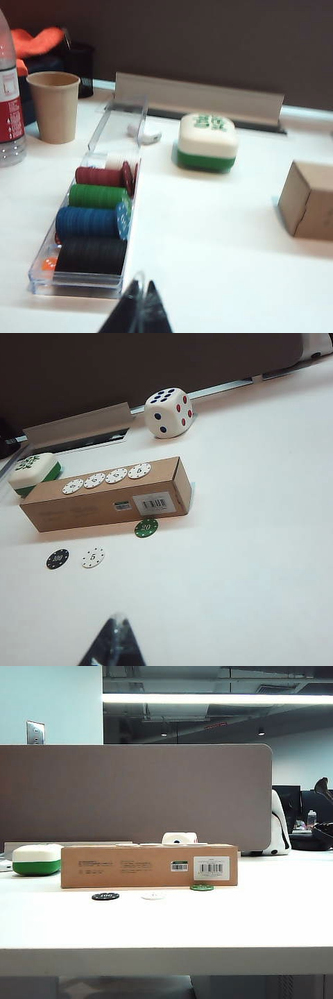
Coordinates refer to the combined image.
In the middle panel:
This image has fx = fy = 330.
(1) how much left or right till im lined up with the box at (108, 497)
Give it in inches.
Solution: I'd say 2.4 in to the left.
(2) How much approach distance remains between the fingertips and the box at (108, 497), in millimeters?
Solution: Close to 371 mm.
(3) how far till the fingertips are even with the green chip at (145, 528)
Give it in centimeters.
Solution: 33.9 cm from the fingertips.
